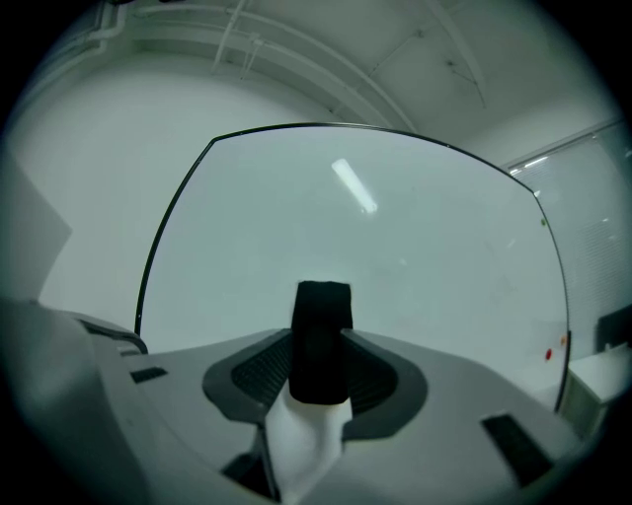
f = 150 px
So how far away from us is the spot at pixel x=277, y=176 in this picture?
224 millimetres
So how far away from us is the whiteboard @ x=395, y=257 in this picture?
170 millimetres
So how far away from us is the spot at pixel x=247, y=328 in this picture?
149 millimetres
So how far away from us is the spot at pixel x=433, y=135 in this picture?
1295 millimetres
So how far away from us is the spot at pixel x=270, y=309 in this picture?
156 millimetres
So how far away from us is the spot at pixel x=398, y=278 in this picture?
161 millimetres
